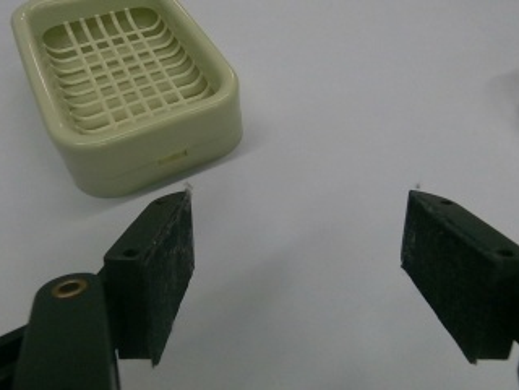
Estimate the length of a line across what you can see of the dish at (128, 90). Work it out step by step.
Physical size ≈ 8.4 cm
Edge pixels: (41, 111), (214, 45)
Size in the image = √((214 − 41)² + (111 − 45)²) = 185 px
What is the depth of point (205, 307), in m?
0.136
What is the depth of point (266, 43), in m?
0.234
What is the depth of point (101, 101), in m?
0.172
